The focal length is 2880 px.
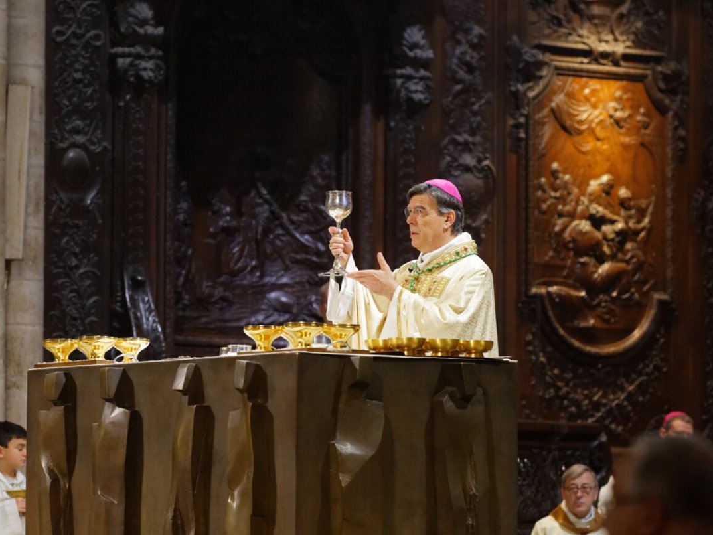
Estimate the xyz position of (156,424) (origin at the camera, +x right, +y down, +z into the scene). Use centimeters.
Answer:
(-64, 50, 921)

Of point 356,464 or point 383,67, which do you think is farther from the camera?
point 383,67

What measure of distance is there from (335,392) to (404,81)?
441 inches

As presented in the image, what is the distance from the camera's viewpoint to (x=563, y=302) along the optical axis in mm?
19969

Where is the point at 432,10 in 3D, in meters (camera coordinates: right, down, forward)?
(0.50, -1.72, 19.20)

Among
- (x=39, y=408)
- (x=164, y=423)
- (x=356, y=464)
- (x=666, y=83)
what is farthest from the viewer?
(x=666, y=83)

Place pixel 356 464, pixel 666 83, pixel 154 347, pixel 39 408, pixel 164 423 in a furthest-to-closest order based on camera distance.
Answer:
1. pixel 666 83
2. pixel 154 347
3. pixel 39 408
4. pixel 164 423
5. pixel 356 464

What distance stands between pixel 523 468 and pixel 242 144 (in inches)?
115

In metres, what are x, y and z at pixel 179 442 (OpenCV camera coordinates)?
(-0.53, 0.52, 8.59)

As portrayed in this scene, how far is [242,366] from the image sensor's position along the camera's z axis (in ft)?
25.8

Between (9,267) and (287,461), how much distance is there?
9737 millimetres

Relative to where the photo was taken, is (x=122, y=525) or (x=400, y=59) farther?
(x=400, y=59)

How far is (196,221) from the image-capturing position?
1889 centimetres

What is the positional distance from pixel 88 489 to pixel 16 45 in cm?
780

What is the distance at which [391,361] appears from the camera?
8.00 m

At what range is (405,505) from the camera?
7992 millimetres

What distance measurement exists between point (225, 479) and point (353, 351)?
1.86 feet

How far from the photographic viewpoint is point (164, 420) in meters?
9.13

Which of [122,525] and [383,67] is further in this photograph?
[383,67]

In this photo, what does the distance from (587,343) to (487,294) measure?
9.51 m

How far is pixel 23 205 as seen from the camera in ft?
56.0

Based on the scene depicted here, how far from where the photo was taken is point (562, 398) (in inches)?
785

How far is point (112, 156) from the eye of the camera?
17750 millimetres
